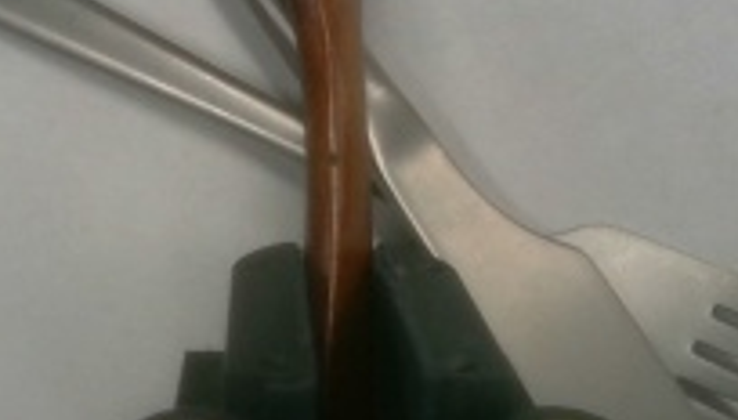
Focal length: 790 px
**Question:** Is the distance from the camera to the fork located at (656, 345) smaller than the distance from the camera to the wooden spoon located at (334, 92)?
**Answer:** no

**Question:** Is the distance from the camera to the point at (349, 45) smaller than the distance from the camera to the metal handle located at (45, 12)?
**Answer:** yes

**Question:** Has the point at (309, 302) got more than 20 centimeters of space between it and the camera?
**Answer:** no

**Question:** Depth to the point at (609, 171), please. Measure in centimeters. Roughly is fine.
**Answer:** roughly 12 centimeters

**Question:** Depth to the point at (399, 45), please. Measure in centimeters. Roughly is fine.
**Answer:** roughly 13 centimeters

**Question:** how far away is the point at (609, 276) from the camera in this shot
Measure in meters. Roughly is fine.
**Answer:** roughly 0.12 meters

